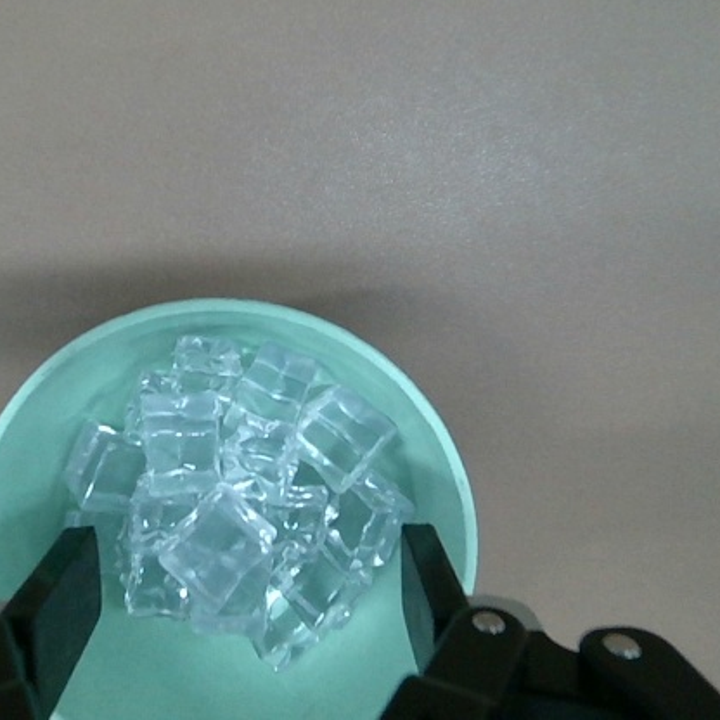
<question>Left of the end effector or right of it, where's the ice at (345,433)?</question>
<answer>right</answer>
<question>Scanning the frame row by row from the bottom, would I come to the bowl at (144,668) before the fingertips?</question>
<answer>yes</answer>
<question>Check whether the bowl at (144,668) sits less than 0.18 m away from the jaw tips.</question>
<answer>yes</answer>
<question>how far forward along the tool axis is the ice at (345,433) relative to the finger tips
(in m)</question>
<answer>0.036 m</answer>
